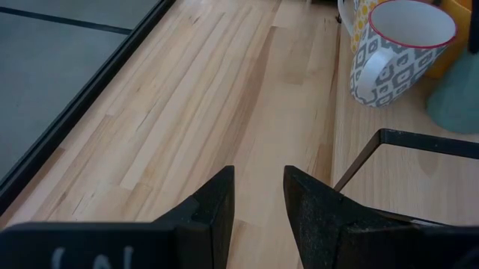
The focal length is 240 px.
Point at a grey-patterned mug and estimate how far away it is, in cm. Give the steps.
Location: (409, 29)
Edges: (366, 26), (422, 74)
Apparent size = √((422 − 366)² + (74 − 26)²) = 74 px
True size ≈ 7.9 cm
Depth = focal length × true size ÷ apparent size = 240 × 7.9 ÷ 74 = 25.6 cm
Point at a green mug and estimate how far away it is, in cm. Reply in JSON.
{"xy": [453, 101], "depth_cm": 27.7}
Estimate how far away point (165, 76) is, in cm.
44.6
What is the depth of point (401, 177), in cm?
27.4
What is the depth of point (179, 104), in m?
0.407
